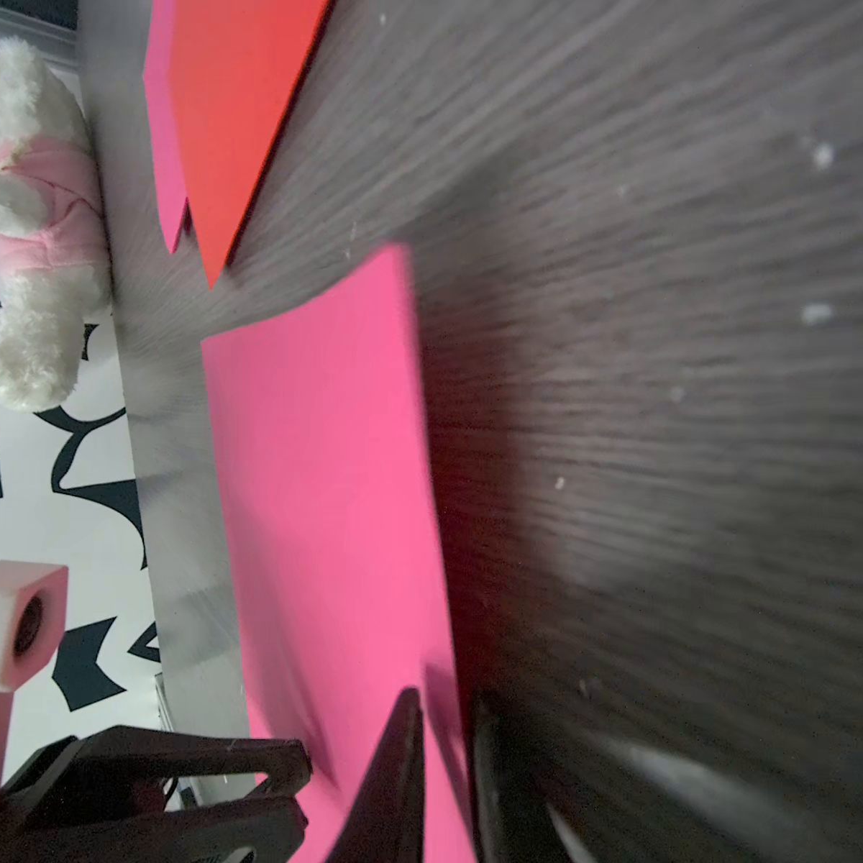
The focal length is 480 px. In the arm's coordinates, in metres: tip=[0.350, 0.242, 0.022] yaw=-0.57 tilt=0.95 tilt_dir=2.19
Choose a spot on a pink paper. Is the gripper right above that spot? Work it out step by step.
Pink paper: pixel (337, 510)
Where the gripper would land: (463, 711)
Error right in the image ≈ -0.051 m
Error up in the image ≈ 0.027 m
Image right, in the arm's axes = (cos(yaw), sin(yaw)) = (cos(-0.57), sin(-0.57)) = (0.842, -0.540)
Image up, in the arm's axes = (-sin(yaw), cos(yaw)) = (0.540, 0.842)
Move = error right × image right + error up × image up = -0.051 × (0.842, -0.540) + 0.027 × (0.540, 0.842) = (-0.028, 0.050) m
New position = tip + move = (0.350, 0.242) + (-0.028, 0.050) = (0.322, 0.292) m
Length of the move = √((-0.028)² + 0.050²) = 0.057 m
Lined up (within 0.02 m)? 0.057 ≥ 0.02, so no
